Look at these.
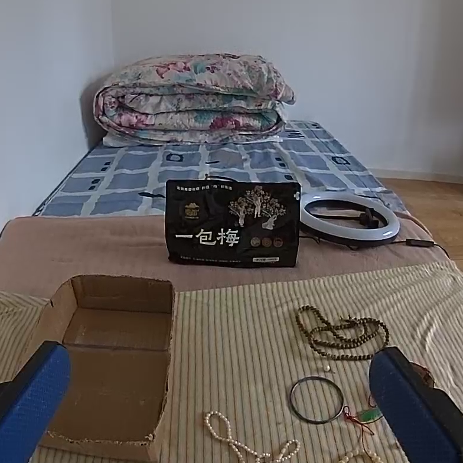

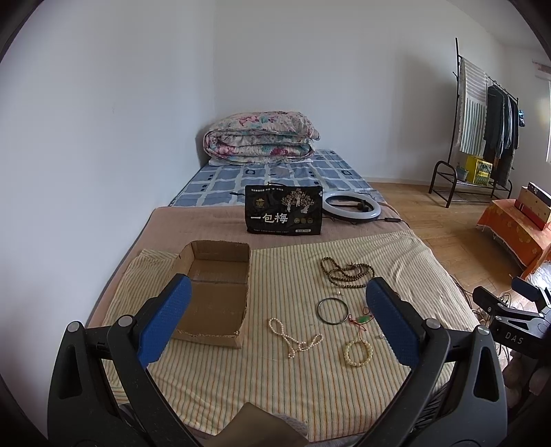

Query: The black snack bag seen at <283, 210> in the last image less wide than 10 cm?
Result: No
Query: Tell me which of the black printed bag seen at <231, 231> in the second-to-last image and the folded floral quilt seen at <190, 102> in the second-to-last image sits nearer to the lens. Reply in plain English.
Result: Comparing the black printed bag seen at <231, 231> in the second-to-last image and the folded floral quilt seen at <190, 102> in the second-to-last image, the smaller distance from the camera belongs to the black printed bag.
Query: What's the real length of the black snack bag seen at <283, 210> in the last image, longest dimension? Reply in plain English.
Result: Based on the photo, the length of the black snack bag seen at <283, 210> in the last image is estimated at 23.8 cm.
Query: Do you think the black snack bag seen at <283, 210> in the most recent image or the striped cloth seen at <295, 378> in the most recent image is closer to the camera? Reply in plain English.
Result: Of the black snack bag seen at <283, 210> in the most recent image and the striped cloth seen at <295, 378> in the most recent image, the shallower in depth is the striped cloth.
